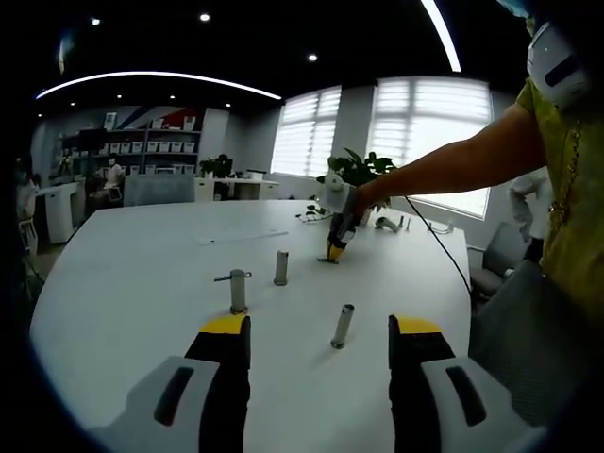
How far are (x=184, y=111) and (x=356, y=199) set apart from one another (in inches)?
222.56

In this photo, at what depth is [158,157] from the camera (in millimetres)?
3404

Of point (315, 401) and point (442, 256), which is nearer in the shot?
point (315, 401)

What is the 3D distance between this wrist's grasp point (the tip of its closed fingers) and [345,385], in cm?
11.7

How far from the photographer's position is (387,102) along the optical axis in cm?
229.6

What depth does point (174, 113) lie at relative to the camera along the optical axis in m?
3.478

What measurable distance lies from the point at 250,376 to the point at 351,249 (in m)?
0.475

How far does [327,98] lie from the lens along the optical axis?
3.057 meters

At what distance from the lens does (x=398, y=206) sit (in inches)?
93.52

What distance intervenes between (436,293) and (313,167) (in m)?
3.280

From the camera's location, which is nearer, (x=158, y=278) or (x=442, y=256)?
(x=158, y=278)

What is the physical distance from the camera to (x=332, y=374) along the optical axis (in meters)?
0.175

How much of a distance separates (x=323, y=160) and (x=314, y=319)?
10.654ft

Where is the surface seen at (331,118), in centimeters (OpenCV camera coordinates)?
(25.3, -191.6, 304.3)

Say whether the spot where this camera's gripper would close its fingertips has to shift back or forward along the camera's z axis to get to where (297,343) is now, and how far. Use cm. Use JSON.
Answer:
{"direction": "forward", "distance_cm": 10.2}

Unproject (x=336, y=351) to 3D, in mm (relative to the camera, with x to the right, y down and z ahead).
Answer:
(24, 149, 211)

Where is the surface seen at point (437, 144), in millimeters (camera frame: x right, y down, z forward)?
(1457, -1030, 1936)

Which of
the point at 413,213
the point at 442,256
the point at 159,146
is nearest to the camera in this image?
the point at 442,256

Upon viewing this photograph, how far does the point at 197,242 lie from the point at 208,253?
80 mm

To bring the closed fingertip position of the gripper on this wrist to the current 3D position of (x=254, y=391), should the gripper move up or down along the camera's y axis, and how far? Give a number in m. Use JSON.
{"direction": "down", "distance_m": 0.097}

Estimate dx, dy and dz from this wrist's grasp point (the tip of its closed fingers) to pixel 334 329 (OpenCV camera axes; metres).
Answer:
(0.021, 0.079, 0.134)

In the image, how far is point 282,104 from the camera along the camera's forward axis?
3.879 meters

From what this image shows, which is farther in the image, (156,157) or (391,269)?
(156,157)

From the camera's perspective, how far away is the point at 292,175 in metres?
3.745

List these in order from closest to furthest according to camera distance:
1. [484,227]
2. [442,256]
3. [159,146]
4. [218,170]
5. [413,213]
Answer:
[442,256], [484,227], [413,213], [218,170], [159,146]

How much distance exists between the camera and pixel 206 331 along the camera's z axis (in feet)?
0.254

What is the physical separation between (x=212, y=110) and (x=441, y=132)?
5.215m
